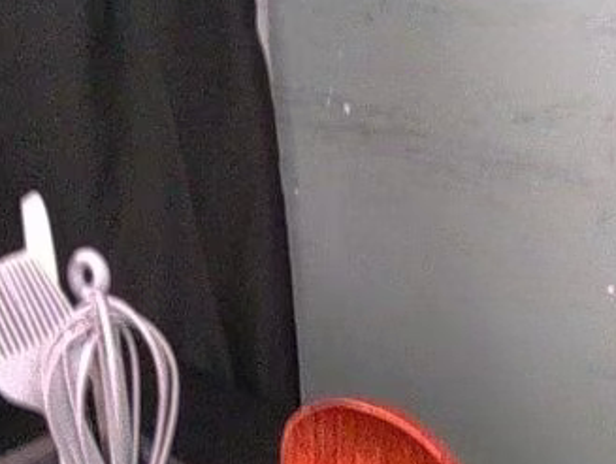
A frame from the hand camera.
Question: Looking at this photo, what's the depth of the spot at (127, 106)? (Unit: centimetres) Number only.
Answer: 85.5

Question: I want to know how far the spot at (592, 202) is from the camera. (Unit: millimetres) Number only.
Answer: 680

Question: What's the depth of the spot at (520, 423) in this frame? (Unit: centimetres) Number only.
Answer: 80.9

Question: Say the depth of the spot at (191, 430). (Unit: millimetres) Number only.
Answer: 608

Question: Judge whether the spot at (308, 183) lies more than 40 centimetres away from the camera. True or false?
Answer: true

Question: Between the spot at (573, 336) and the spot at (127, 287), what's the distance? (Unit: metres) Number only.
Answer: 0.528

